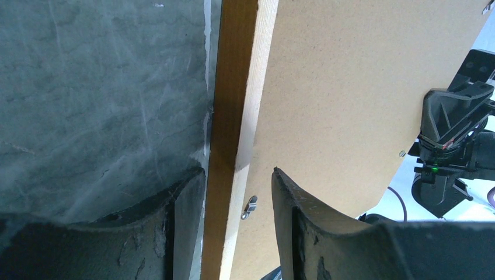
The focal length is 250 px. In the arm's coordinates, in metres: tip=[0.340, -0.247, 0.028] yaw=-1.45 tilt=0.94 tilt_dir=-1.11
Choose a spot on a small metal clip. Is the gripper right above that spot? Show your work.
Small metal clip: pixel (250, 208)
Spot straight below the gripper: (236, 171)
Offset right in the image ≈ 0.019 m
Offset up in the image ≈ -0.052 m
Image right, in the arm's axes = (cos(yaw), sin(yaw)) = (cos(-1.45), sin(-1.45)) = (0.121, -0.993)
Image up, in the arm's axes = (-sin(yaw), cos(yaw)) = (0.993, 0.121)
Move = offset right × image right + offset up × image up = 0.019 × (0.121, -0.993) + (-0.052) × (0.993, 0.121) = (-0.049, -0.025) m
New position = tip + move = (0.340, -0.247) + (-0.049, -0.025) = (0.291, -0.272) m
Length of the move = √((-0.049)² + (-0.025)²) = 0.055 m
Lined up (within 0.02 m)? 0.055 ≥ 0.02, so no
